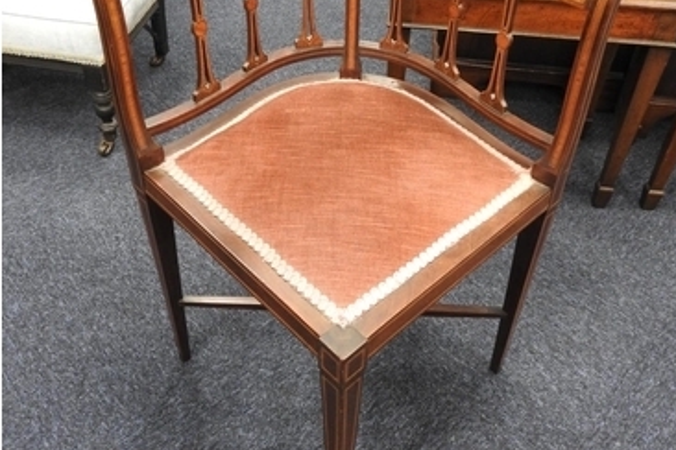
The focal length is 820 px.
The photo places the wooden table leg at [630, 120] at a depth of 5.7 feet.
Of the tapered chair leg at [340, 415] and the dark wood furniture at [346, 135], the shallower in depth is the tapered chair leg.
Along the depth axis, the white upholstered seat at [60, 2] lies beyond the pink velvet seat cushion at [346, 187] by 2.1 feet.
